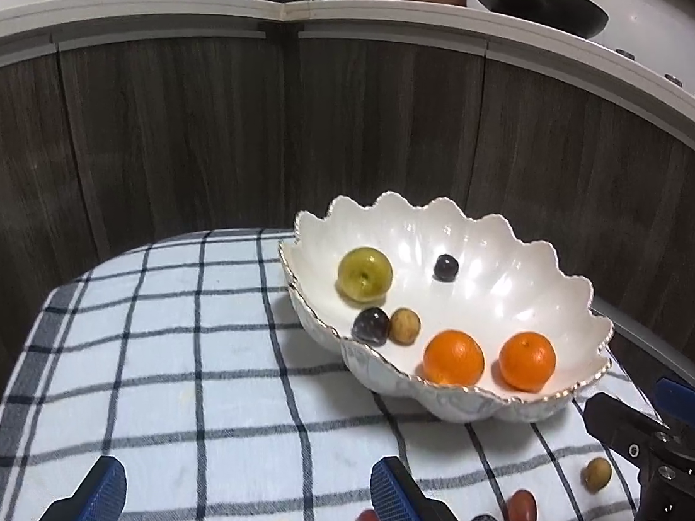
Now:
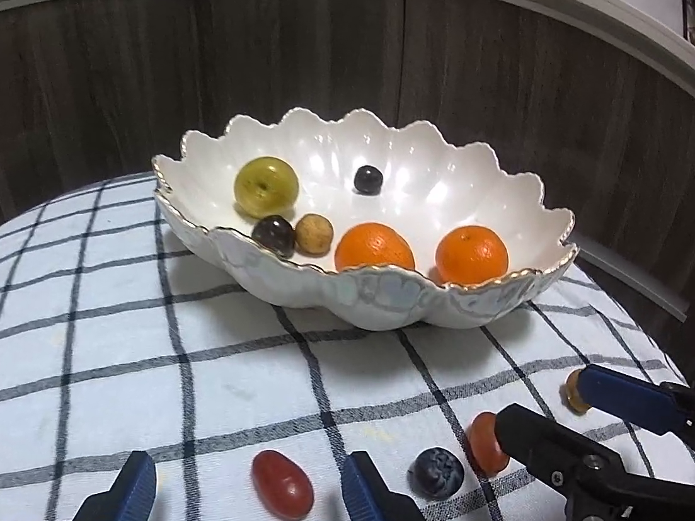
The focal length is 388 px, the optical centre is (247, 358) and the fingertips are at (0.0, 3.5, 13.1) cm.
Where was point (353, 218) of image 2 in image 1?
[432, 307]
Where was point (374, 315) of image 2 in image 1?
[452, 413]
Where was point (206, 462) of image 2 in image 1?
[321, 514]
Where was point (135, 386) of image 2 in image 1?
[263, 448]
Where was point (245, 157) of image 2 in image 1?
[347, 242]
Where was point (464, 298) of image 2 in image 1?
[521, 409]
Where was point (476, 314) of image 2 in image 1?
[527, 416]
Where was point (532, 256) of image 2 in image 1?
[575, 360]
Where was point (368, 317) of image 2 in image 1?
[447, 413]
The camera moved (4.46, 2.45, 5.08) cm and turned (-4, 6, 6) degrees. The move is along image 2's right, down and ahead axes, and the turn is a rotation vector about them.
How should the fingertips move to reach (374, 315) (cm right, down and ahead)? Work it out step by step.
In image 1: (452, 413)
Lens distortion: too large to triangulate
Estimated depth ≈ 15.7 cm
Right of the camera ≈ 5.4 cm
Down from the camera ≈ -1.8 cm
From the fingertips = (right, down, depth) − fingertips = (5.4, -1.8, 15.7) − (0.0, 3.5, 13.1) = (5.4, -5.3, 2.6) cm
Would the fingertips close on that exact spot? no
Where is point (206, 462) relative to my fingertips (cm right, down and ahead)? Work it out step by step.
In image 1: (321, 514)
Lens distortion: too large to triangulate
Estimated depth ≈ 15.5 cm
Right of the camera ≈ -1.7 cm
Down from the camera ≈ 4.3 cm
From the fingertips = (right, down, depth) − fingertips = (-1.7, 4.3, 15.5) − (0.0, 3.5, 13.1) = (-1.7, 0.8, 2.4) cm
Would the fingertips close on that exact spot? no
